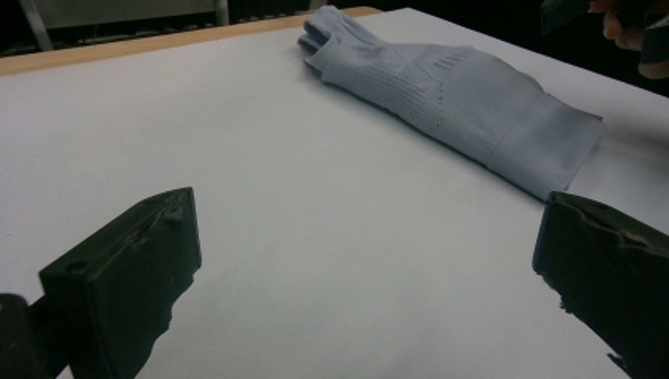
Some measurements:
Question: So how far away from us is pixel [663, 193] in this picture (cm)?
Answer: Approx. 28.1 centimeters.

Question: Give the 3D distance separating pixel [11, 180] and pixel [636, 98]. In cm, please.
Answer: Approx. 63.7 centimeters.

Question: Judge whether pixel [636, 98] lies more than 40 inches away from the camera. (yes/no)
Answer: No.

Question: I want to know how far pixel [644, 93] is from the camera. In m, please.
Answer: Approx. 0.451 meters.

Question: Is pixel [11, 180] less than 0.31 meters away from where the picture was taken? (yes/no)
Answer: Yes.

